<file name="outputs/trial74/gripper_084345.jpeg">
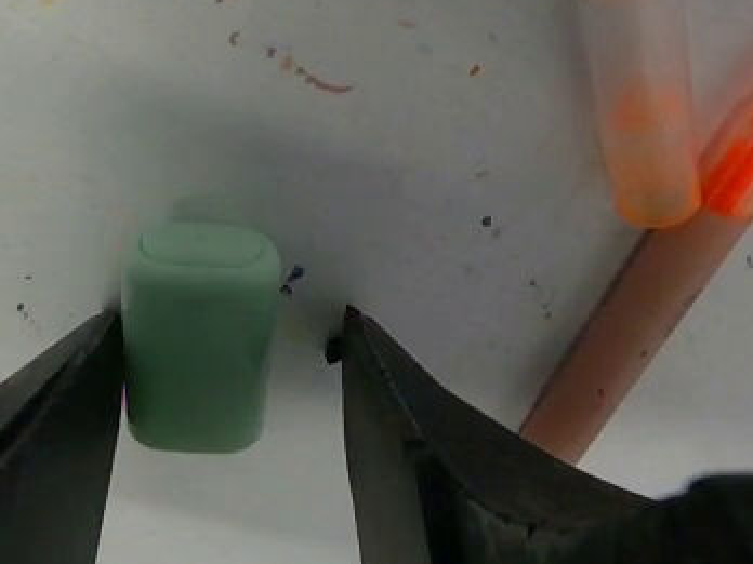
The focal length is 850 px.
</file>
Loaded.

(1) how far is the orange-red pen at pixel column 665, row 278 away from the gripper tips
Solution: 7.2 cm
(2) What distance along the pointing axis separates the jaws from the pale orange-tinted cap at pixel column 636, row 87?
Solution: 0.7 cm
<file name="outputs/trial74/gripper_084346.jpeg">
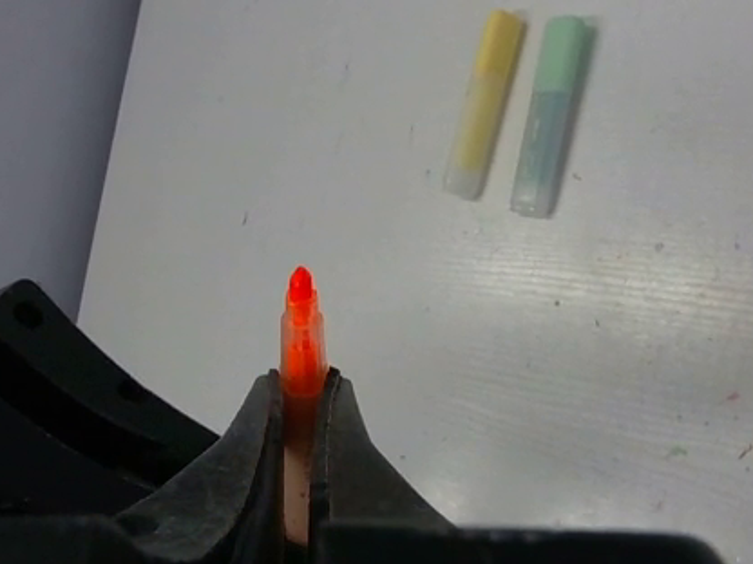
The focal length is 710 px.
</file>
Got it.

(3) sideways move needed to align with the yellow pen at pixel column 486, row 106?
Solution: right: 10.0 cm
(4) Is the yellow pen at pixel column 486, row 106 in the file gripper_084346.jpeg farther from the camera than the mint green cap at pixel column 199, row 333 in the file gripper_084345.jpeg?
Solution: yes
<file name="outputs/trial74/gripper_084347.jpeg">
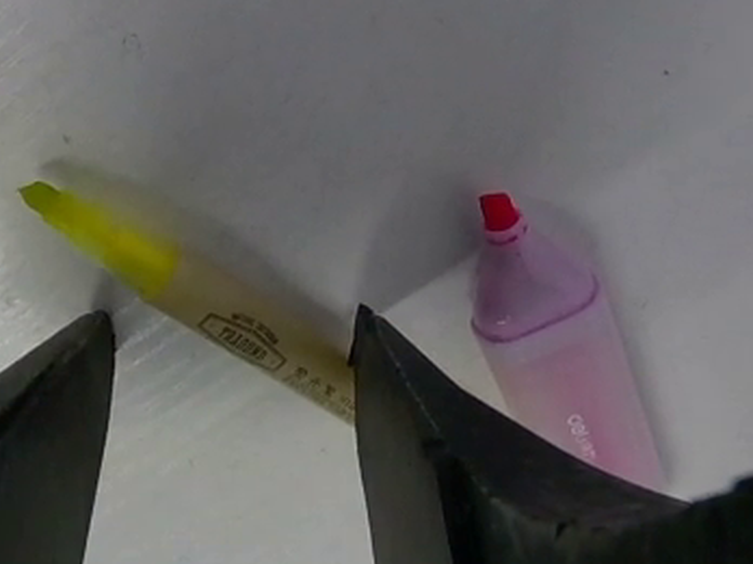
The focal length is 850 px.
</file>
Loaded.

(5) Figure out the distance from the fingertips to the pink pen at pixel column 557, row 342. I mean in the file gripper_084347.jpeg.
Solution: 5.7 cm
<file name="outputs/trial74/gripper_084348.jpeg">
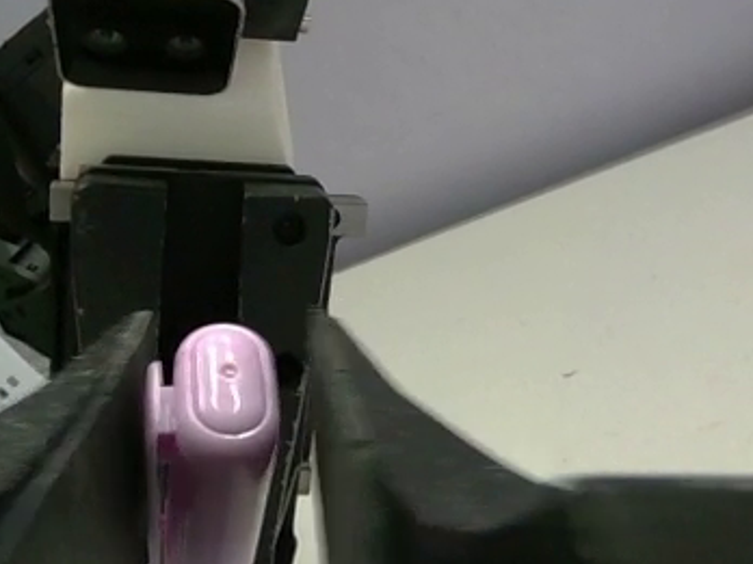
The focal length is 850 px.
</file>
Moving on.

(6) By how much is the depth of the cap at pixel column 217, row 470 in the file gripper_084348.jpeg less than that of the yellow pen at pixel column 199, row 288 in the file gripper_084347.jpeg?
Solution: 2.9 cm
